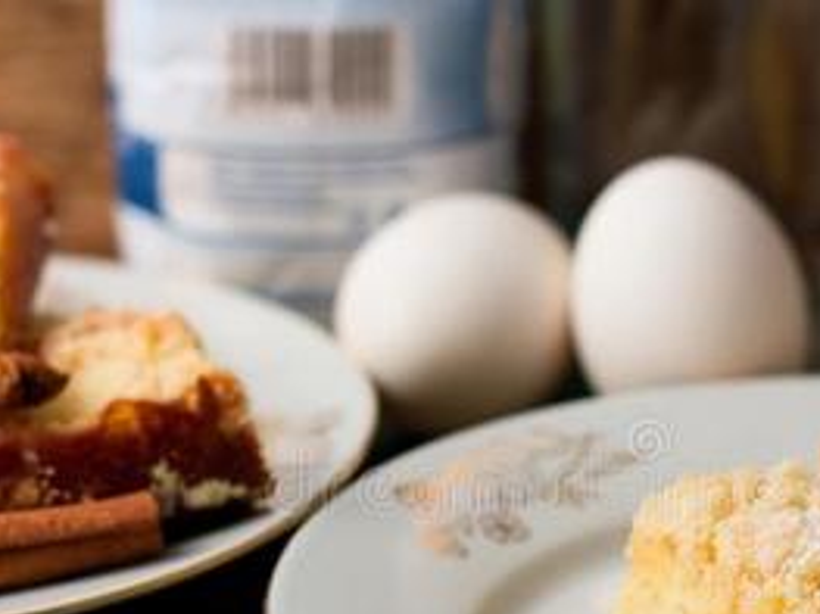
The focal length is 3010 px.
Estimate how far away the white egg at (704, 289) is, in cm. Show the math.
Edges: (570, 288), (807, 288)
Real size ≈ 4.2 cm
Size in the image = 807 - 570 = 237 px
Depth = focal length * real size / size in the image = 3010 * 4.2 / 237 = 53.3 cm
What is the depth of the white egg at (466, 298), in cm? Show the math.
Edges: (455, 192), (454, 429)
Real size ≈ 4.2 cm
Size in the image = sqrt((455 - 454)^2 + (429 - 192)^2) = 237 px
Depth = focal length * real size / size in the image = 3010 * 4.2 / 237 = 53.3 cm
